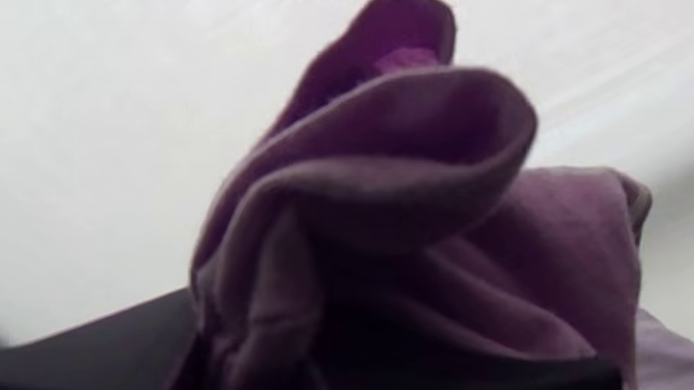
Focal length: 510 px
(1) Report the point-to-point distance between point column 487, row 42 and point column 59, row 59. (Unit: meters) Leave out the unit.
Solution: 0.319
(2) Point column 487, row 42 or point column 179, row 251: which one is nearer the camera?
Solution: point column 487, row 42
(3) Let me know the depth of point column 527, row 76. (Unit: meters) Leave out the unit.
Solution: 0.343
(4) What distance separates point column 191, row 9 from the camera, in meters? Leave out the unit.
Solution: 0.314
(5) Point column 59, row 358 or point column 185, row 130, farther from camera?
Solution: point column 185, row 130
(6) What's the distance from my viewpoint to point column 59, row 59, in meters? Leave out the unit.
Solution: 0.338
